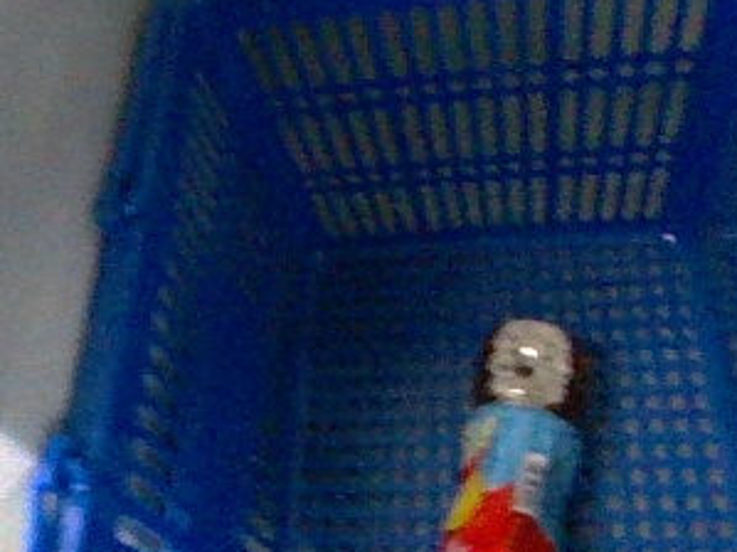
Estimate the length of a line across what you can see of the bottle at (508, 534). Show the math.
Actual size: about 6.1 cm
Opposite edges: (446, 528), (561, 540)
Apparent size = sqrt((561 - 446)^2 + (540 - 528)^2) = 116 px
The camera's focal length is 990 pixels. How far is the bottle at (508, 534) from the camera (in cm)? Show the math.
Distance = focal length * actual size / apparent size = 990 * 6.1 / 116 = 52.1 cm
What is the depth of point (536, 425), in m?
0.536
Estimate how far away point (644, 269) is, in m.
0.622
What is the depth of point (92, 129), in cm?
48.1
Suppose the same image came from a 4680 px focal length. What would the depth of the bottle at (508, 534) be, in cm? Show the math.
Distance = focal length * actual size / apparent size = 4680 * 6.1 / 116 = 246.1 cm
